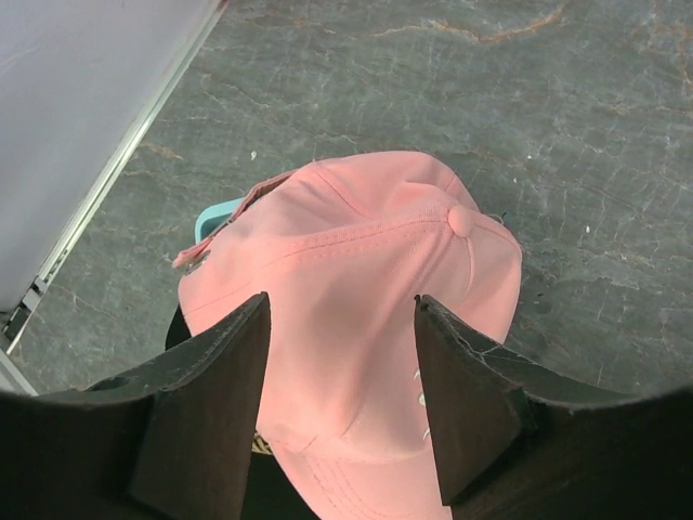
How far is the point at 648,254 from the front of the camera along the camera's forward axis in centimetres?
33.6

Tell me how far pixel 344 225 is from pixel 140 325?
1.205 ft

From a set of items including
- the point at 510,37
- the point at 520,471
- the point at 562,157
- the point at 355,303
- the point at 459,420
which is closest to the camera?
the point at 520,471

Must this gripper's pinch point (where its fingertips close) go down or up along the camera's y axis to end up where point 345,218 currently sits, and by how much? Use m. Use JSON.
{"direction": "up", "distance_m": 0.038}

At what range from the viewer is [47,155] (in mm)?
499

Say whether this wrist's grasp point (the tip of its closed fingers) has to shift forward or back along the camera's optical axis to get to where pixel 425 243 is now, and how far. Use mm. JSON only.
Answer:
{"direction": "forward", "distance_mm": 33}

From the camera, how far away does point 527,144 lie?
14.79 inches

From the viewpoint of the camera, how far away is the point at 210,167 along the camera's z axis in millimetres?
471

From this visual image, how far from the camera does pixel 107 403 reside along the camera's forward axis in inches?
2.14

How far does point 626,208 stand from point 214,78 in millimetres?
443

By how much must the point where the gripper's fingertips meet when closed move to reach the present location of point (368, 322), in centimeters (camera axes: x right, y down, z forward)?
(1.1, 0.9, 3.1)

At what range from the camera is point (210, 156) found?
474 mm

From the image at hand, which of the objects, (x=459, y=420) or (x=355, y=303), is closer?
(x=459, y=420)

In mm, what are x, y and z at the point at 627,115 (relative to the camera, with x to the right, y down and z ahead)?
(239, -124, 356)

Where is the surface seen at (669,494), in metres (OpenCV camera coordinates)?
(0.030, 0.021, 0.039)

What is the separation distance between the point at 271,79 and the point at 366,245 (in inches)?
14.05

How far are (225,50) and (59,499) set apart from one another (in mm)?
534

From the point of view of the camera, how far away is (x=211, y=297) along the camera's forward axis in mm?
217

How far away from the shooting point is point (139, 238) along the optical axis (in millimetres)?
486

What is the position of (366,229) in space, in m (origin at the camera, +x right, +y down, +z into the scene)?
(0.009, -0.014, 0.184)

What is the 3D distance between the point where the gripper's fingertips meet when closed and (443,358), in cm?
5.1

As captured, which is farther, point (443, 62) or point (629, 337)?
point (443, 62)

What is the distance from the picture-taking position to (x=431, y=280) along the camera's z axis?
0.610 feet

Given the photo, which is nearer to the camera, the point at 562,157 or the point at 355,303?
the point at 355,303

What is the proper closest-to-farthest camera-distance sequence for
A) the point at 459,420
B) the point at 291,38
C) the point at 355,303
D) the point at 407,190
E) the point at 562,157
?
the point at 459,420
the point at 355,303
the point at 407,190
the point at 562,157
the point at 291,38

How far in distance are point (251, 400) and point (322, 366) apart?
0.210ft

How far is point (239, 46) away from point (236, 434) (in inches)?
19.30
